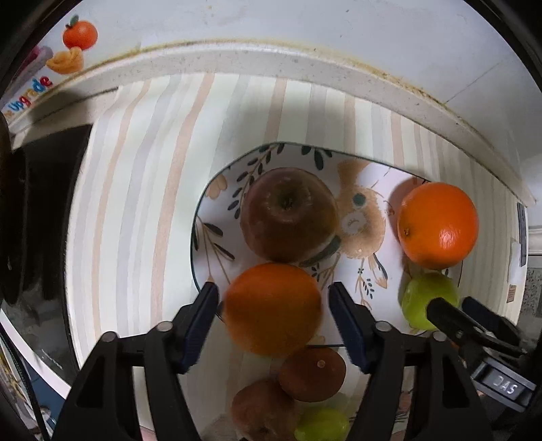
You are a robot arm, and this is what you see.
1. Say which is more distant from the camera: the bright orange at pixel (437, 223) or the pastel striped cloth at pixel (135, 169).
the pastel striped cloth
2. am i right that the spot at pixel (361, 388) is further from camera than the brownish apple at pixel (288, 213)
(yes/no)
yes
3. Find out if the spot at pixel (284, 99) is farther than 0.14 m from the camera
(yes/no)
yes
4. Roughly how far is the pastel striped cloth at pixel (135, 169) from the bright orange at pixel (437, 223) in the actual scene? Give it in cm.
30.0 cm
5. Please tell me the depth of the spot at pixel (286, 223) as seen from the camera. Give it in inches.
5.1 in
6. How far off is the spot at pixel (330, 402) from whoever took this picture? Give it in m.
0.166 m
